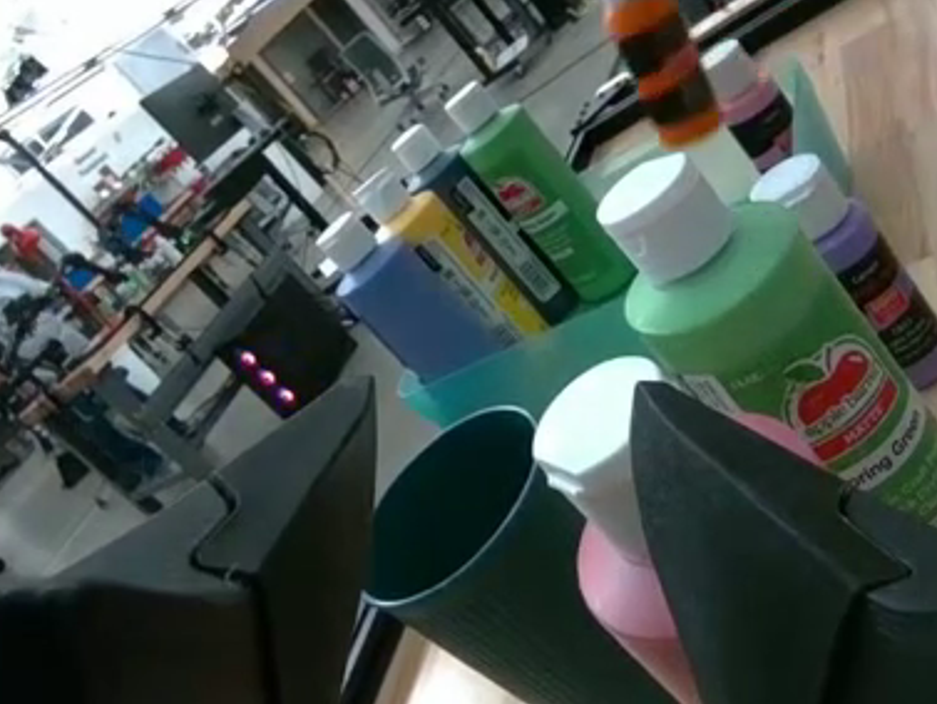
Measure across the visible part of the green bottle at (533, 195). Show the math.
Actual size ≈ 4.6 cm
Edge pixels: (512, 213), (567, 168)
Size in pixels = sqrt((567 - 512)^2 + (213 - 168)^2) = 71 px
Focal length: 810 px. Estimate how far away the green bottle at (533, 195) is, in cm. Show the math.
Distance = focal length * actual size / size in pixels = 810 * 4.6 / 71 = 52.5 cm
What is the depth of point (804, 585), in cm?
6.6
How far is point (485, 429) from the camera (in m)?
0.298
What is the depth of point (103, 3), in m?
4.274
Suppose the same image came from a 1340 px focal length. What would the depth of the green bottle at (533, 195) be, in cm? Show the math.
Distance = focal length * actual size / size in pixels = 1340 * 4.6 / 71 = 86.8 cm
